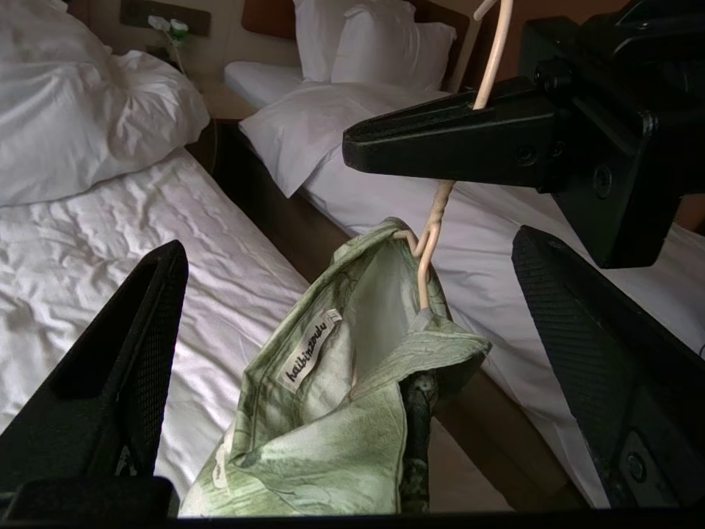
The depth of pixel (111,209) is 86 cm.
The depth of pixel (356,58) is 189 cm.
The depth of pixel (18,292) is 63 cm.
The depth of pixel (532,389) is 124 cm.
